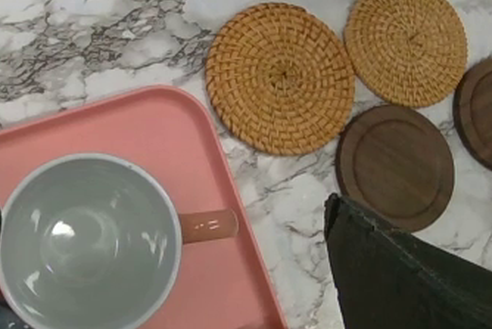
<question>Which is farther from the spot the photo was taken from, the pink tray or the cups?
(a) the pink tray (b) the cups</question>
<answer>a</answer>
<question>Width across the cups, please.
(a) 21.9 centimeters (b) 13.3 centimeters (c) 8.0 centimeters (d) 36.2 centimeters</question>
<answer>c</answer>
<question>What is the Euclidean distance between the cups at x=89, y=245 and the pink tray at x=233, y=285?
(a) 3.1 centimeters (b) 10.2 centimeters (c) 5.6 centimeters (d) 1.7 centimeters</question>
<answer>b</answer>
